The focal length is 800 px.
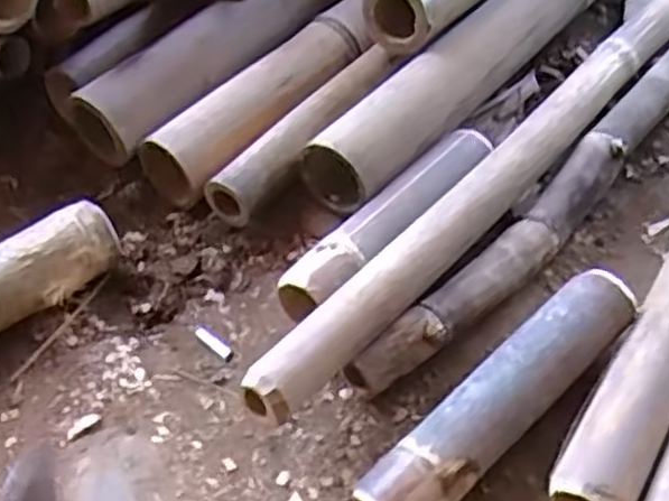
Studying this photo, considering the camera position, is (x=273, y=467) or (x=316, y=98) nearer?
(x=273, y=467)

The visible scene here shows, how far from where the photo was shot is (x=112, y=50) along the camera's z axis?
0.922 metres

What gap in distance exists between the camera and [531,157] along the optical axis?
2.540ft

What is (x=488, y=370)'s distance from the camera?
0.617 metres

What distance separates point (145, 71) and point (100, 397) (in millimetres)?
357

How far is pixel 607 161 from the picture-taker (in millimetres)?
785

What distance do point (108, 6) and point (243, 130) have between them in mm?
204

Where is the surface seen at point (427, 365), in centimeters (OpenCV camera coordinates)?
(7.7, 9.6, 67.4)

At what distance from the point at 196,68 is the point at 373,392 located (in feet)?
1.406

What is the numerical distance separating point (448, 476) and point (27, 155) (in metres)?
0.595

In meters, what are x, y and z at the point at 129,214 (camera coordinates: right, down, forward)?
(-0.224, -0.039, 0.867)

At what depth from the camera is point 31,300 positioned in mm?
698

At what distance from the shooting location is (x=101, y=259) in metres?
0.743

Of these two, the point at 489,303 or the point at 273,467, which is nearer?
the point at 273,467

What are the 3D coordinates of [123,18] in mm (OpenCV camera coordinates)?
(-240, -264, 905)

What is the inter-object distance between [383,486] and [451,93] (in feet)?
1.379

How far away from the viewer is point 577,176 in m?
0.766

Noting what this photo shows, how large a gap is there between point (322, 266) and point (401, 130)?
0.186m

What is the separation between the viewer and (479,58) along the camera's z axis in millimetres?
839

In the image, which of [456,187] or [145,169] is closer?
[456,187]

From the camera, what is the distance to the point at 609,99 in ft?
2.840

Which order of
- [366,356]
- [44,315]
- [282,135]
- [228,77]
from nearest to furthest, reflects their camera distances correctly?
1. [366,356]
2. [44,315]
3. [282,135]
4. [228,77]

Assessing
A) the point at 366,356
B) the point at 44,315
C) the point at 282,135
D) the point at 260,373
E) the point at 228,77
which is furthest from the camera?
the point at 228,77
